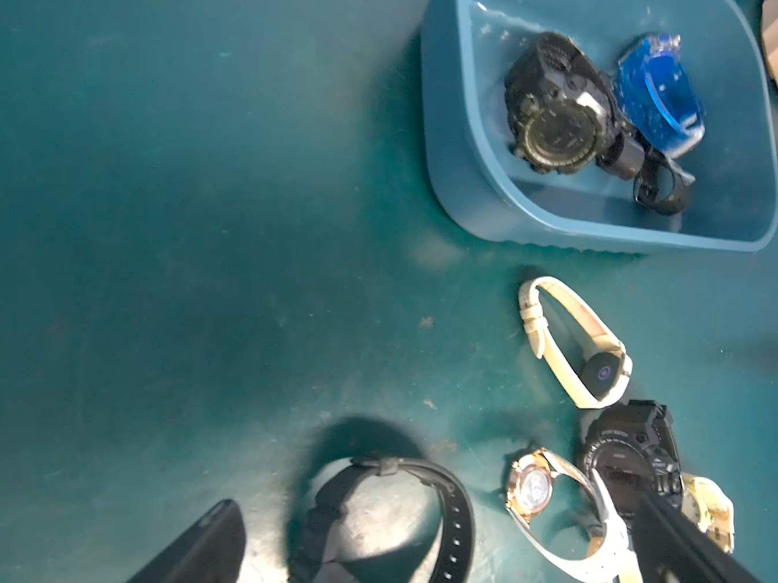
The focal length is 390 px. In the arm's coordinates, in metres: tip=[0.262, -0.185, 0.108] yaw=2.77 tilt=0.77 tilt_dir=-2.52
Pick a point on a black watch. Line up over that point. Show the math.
Black watch: at (389, 466)
Where the gripper would land: (341, 418)
Gap right in the image ≈ 0.015 m
Gap up in the image ≈ -0.016 m
Image right, in the arm's axes = (cos(yaw), sin(yaw)) = (cos(2.77), sin(2.77)) = (-0.932, 0.363)
Image up, in the arm's axes = (-sin(yaw), cos(yaw)) = (-0.363, -0.932)
Move = gap right × image right + gap up × image up = 0.015 × (-0.932, 0.363) + (-0.016) × (-0.363, -0.932) = (-0.008, 0.020) m
Target = tip + move = (0.262, -0.185) + (-0.008, 0.020) = (0.254, -0.165) m
Distance to move = √((-0.008)² + 0.020²) = 0.022 m
Lined up already (within 0.02 m)? 0.022 ≥ 0.02, so no
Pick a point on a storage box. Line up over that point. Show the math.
Storage box: at (446, 146)
Where the gripper would land: (341, 418)
Gap right in the image ≈ 0.033 m
Gap up in the image ≈ 0.115 m
Image right, in the arm's axes = (cos(yaw), sin(yaw)) = (cos(2.77), sin(2.77)) = (-0.932, 0.363)
Image up, in the arm's axes = (-sin(yaw), cos(yaw)) = (-0.363, -0.932)
Move = gap right × image right + gap up × image up = 0.033 × (-0.932, 0.363) + 0.115 × (-0.363, -0.932) = (-0.073, -0.095) m
Target = tip + move = (0.262, -0.185) + (-0.073, -0.095) = (0.189, -0.280) m
Distance to move = √((-0.073)² + (-0.095)²) = 0.120 m
Lined up already (within 0.02 m)? 0.120 ≥ 0.02, so no
